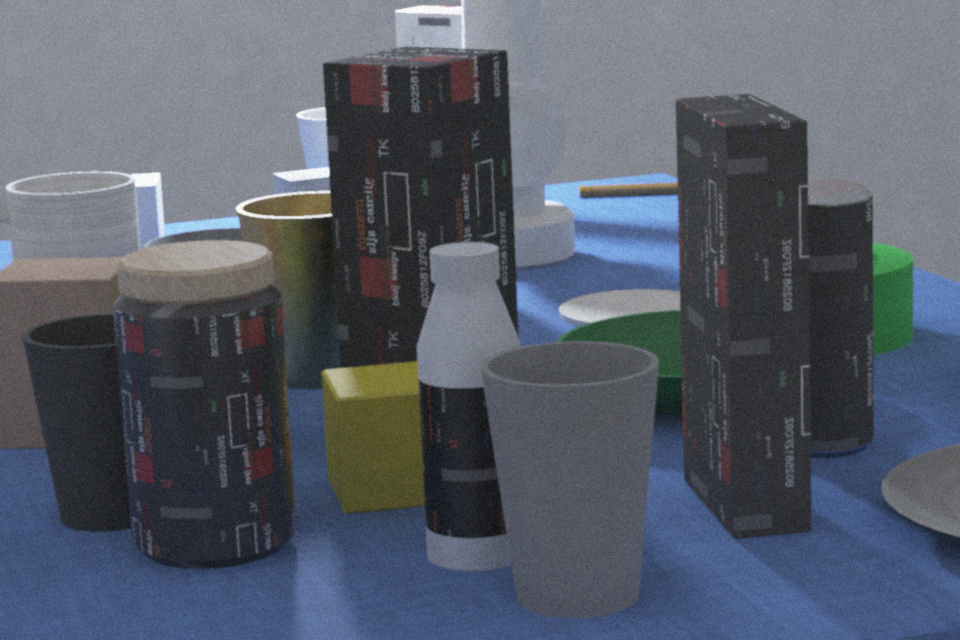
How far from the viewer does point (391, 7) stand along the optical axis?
4.403 meters

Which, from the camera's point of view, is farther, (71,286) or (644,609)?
(71,286)

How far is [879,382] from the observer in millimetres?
1312

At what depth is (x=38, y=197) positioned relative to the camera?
148.2 cm

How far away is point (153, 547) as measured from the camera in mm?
1052

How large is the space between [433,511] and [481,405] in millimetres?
56

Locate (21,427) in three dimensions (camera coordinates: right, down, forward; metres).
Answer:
(-0.244, 0.057, 1.251)

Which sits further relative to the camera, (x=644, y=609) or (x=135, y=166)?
(x=135, y=166)

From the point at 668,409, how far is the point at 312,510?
22.2 cm

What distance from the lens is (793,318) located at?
1.041 metres

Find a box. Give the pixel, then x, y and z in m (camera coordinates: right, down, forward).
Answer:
(413, 186), at (-0.034, -0.068, 1.200)

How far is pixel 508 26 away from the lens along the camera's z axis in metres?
1.615

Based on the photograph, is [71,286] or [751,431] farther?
[71,286]

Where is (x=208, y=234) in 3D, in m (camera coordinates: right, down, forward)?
(-0.197, -0.062, 1.702)

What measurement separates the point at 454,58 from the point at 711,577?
0.335m

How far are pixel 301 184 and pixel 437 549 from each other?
73.4 centimetres

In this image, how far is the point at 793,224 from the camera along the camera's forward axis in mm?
1032

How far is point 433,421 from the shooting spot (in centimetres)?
102.6
